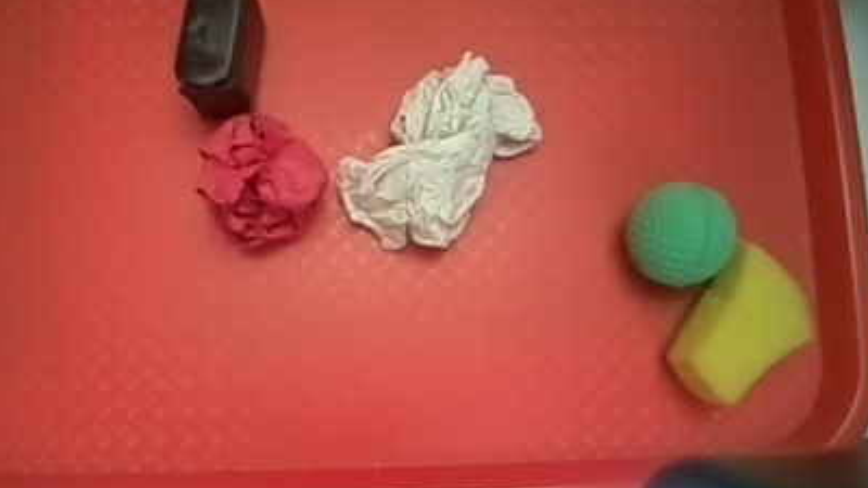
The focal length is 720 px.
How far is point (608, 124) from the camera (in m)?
0.30
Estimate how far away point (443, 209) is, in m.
0.29
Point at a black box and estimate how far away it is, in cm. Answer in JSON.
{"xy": [222, 31], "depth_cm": 27.4}
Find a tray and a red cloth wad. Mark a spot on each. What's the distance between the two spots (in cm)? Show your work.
Tray: pixel (365, 413), depth: about 29.5 cm
Red cloth wad: pixel (259, 183), depth: about 28.3 cm
Gap across the image: about 10.1 cm
Depth gap = 29.5 - 28.3 = 1.2 cm
Distance = sqrt(gap across the image^2 + depth gap^2) = sqrt(10.1^2 + 1.2^2) = 10.2 cm
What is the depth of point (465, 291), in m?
0.30
